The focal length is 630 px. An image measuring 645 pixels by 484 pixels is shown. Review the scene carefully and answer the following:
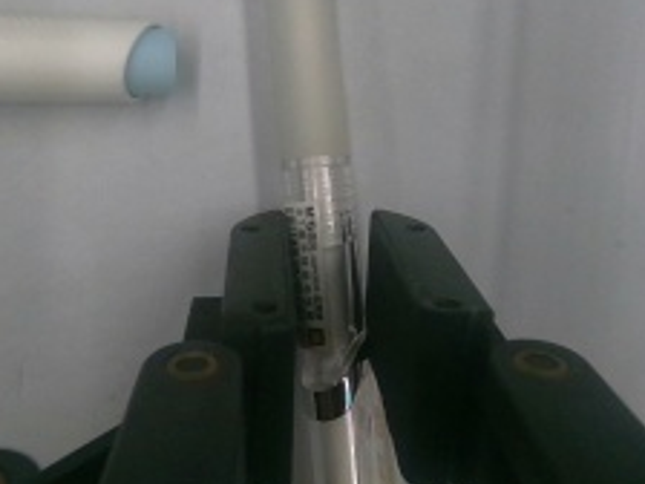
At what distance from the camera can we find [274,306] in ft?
0.23

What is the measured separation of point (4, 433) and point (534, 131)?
0.11 m

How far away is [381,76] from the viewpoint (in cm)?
11.0

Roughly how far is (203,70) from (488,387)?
67 millimetres

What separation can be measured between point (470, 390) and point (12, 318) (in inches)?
2.88

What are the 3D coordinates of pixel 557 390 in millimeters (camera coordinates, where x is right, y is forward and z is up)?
(23, 64, -14)

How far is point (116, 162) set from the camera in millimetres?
101

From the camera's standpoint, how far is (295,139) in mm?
88

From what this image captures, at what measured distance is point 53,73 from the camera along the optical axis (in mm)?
87

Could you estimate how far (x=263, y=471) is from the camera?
7.2 centimetres

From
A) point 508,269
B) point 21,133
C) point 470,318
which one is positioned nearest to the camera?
point 470,318

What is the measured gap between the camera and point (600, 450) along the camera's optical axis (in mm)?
56

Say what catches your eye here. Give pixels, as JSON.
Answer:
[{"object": "clear pen", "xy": [309, 211]}]

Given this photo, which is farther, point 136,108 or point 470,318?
point 136,108

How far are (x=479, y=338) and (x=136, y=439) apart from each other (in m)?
0.04

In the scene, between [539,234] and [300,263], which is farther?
[539,234]

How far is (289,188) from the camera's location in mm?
89

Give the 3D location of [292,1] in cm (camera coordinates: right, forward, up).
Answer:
(-0.4, 8.8, 3.4)
